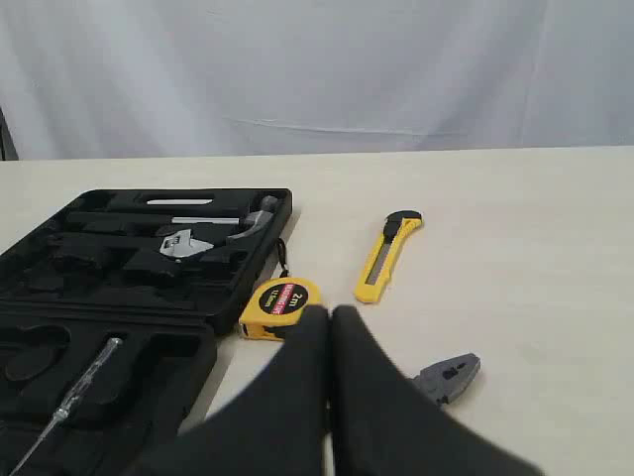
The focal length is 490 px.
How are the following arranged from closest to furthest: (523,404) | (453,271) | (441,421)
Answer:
(441,421) < (523,404) < (453,271)

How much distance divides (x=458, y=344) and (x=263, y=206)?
0.26 metres

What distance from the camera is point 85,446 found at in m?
0.30

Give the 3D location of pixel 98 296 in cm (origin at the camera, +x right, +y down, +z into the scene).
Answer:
(-18.5, 6.5, 41.7)

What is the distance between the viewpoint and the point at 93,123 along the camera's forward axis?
1.03 metres

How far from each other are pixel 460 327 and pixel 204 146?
799mm

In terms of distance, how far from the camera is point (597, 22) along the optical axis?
2.534 feet

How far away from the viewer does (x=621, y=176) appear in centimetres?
54.0

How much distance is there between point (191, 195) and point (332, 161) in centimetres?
20.3

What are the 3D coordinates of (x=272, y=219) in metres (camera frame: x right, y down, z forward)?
(-0.045, 0.001, 0.505)

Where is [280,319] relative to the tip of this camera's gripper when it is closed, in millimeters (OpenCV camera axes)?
(-29, 44, 257)

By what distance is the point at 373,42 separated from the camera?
89.8cm

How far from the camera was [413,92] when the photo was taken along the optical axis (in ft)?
3.08

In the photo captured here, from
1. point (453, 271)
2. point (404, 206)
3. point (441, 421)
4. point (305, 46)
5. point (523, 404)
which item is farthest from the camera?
point (305, 46)

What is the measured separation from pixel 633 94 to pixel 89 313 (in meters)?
0.86

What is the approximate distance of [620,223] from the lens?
0.46 metres

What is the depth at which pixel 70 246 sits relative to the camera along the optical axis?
49.6cm

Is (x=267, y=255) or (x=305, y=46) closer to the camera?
(x=267, y=255)

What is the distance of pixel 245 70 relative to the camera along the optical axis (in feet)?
3.12

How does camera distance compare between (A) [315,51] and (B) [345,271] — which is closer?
(B) [345,271]

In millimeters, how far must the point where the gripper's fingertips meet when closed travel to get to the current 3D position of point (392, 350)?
249

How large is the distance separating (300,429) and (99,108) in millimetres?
1071

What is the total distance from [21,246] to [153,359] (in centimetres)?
25.2

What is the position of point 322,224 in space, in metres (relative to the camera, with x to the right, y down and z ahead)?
(0.007, 0.006, 0.526)

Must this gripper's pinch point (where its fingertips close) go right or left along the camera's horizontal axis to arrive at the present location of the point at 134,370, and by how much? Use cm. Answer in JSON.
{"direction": "left", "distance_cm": 12.9}

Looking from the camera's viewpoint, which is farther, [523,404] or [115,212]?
[115,212]

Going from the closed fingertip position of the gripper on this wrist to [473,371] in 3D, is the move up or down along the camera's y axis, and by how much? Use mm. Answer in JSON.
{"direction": "down", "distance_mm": 66}
